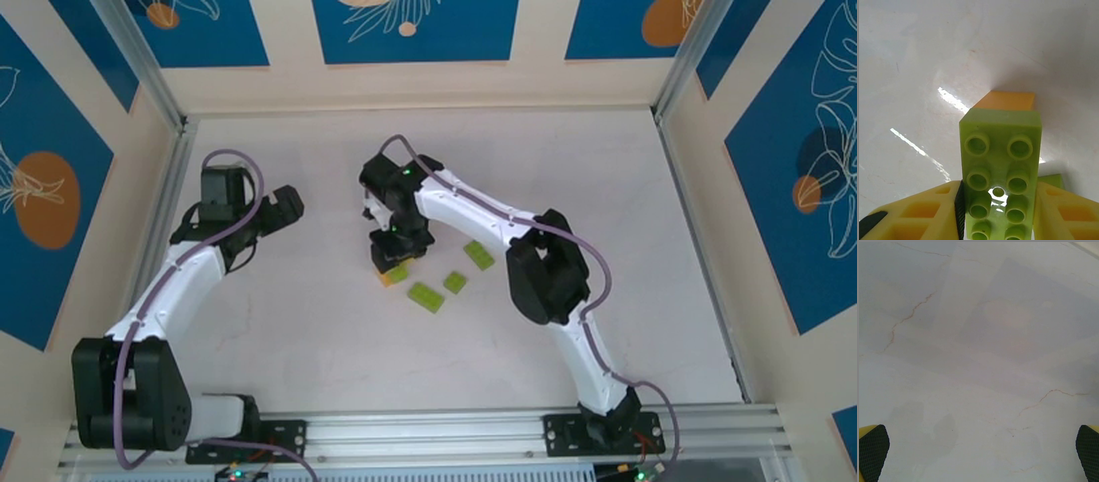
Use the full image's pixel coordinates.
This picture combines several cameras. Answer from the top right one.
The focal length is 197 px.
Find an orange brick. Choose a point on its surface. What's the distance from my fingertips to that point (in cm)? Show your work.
Where the fingertips would meet: at (998, 190), depth ≈ 9.4 cm
Orange brick: at (1008, 100), depth ≈ 11.7 cm
Ahead = object depth - fingertip depth = 11.7 - 9.4 = 2.3 cm
Right of the fingertips ≈ 0.6 cm
Down from the fingertips ≈ -4.5 cm
Total distance = √(ahead² + right² + down²) = √(2.3² + 0.6² + (-4.5)²) = 5.1 cm
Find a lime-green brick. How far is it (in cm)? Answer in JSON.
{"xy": [1000, 164], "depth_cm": 7.7}
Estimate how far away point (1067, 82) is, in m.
0.123
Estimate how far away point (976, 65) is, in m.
0.135
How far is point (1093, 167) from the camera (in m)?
0.141
